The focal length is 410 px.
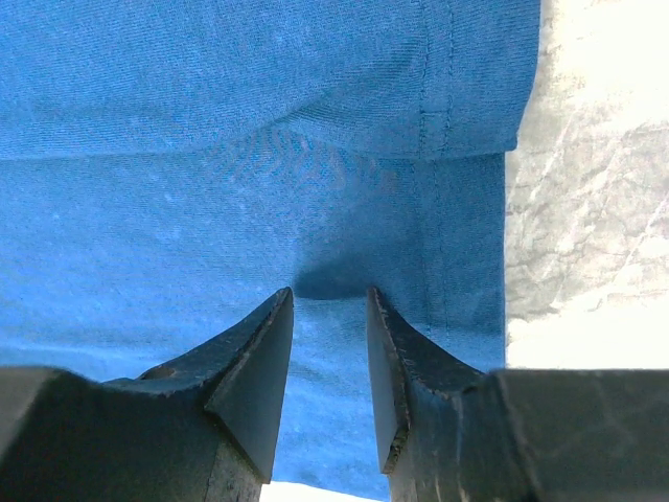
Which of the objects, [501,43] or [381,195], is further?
[381,195]

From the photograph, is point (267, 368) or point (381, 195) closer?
point (267, 368)

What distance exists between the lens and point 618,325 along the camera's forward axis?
13.5 centimetres

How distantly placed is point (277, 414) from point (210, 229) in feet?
0.231

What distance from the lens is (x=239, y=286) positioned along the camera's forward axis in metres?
0.161

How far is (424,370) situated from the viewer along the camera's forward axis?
0.078 metres

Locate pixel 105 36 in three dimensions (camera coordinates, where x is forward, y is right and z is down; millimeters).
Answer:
(121, -71, -64)

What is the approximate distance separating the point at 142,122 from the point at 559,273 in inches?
5.59

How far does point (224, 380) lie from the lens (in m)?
0.073

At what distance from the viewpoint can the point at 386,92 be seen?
10.8 cm

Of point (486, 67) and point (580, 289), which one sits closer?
point (486, 67)

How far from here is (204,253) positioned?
0.158 meters

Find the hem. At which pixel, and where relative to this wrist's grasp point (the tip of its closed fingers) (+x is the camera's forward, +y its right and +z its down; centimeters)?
(439, 137), offset (-3.8, 3.2, -4.9)

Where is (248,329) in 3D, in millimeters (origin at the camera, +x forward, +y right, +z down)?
(104, -24, 21)

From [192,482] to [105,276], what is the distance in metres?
0.136

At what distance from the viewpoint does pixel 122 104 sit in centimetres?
13.1

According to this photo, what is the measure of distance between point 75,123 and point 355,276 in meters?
0.109

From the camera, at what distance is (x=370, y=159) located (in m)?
0.122
